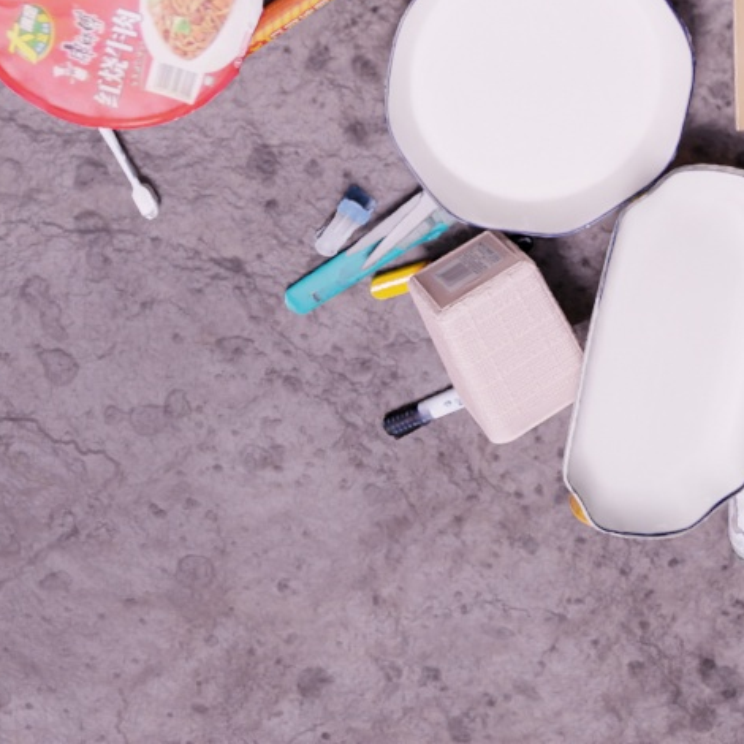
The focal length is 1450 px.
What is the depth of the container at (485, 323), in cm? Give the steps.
Edge pixels: (452, 250), (547, 419)
True size ~ 13.6 cm
Apparent size = sqrt((547 - 452)**2 + (419 - 250)**2) = 194 px
Depth = focal length * true size / apparent size = 1450 * 13.6 / 194 = 101.6 cm
